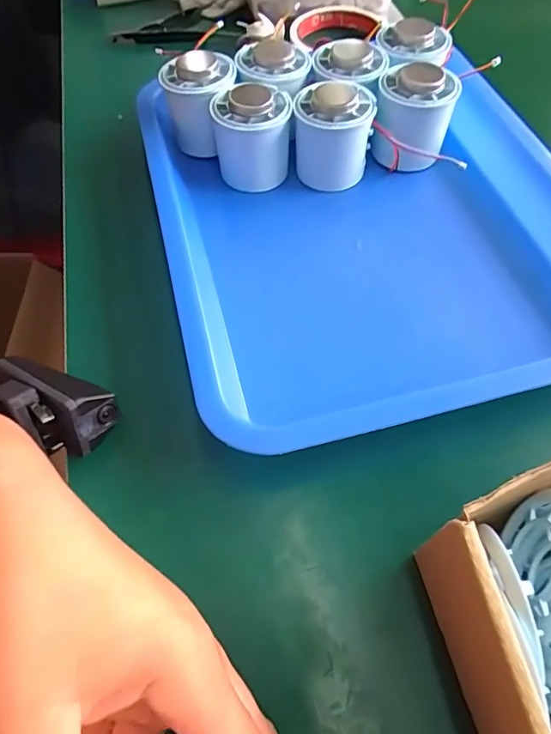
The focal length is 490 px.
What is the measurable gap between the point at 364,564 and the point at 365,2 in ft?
1.695

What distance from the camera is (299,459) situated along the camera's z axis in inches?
9.00

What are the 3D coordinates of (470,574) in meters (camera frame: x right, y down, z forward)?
(0.064, 0.068, 0.161)

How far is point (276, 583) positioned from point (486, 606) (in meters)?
0.098

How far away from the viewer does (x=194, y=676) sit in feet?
0.520

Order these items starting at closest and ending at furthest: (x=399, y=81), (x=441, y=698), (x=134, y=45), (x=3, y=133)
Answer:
(x=441, y=698) < (x=399, y=81) < (x=134, y=45) < (x=3, y=133)

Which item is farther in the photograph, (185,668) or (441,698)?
(441,698)

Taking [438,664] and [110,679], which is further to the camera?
[438,664]

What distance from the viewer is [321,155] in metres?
0.337

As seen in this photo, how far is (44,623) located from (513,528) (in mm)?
183

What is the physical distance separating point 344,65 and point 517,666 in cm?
36.2

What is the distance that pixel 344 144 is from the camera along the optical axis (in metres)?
0.326

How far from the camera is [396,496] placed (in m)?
0.234

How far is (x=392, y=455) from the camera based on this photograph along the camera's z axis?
0.771 ft

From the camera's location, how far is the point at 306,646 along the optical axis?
213mm

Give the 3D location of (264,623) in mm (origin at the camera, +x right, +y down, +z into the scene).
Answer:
(-5, 114, 218)

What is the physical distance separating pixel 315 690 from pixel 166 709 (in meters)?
0.076

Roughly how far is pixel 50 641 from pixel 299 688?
0.357 ft

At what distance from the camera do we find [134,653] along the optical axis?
15.4 cm

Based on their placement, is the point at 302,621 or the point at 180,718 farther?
the point at 302,621

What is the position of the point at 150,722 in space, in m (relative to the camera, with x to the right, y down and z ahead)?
(-0.046, 0.131, 0.182)

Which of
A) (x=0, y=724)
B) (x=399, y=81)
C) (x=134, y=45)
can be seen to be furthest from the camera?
(x=134, y=45)

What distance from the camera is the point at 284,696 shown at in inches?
8.06
